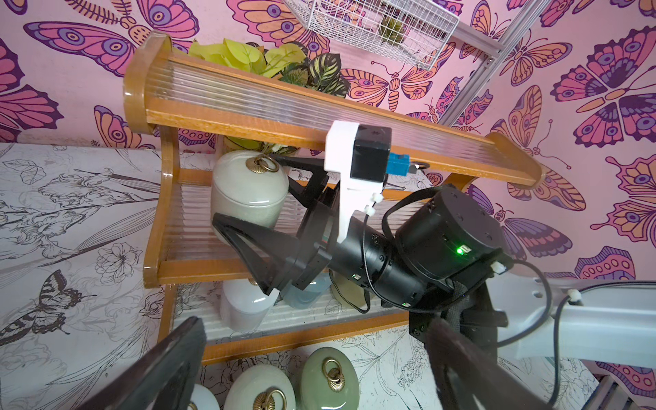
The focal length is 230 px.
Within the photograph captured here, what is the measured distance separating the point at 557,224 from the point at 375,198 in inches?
28.11

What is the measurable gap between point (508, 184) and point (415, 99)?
1.217 feet

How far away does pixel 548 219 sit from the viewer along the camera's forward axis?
61.1 centimetres

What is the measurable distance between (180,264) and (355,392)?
0.787 ft

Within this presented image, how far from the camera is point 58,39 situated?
14.44 inches

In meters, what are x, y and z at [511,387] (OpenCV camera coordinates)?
(0.054, 0.049, 0.064)

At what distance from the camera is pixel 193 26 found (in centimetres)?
41.7

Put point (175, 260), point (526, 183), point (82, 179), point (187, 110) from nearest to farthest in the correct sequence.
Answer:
point (187, 110) < point (175, 260) < point (526, 183) < point (82, 179)

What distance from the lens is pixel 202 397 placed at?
0.225 metres

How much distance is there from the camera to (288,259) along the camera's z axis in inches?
6.75

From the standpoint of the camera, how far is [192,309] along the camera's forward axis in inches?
13.41

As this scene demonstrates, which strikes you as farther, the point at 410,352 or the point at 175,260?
the point at 410,352

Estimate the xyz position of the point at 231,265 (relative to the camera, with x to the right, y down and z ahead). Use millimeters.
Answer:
(-88, 62, 237)

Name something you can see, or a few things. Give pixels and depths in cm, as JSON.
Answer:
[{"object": "white canister", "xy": [244, 305], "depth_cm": 27.9}]

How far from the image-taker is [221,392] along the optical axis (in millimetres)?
293

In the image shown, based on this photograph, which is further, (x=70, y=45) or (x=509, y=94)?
(x=509, y=94)

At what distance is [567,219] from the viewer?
1.898 ft

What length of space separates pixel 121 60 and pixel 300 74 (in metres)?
0.323
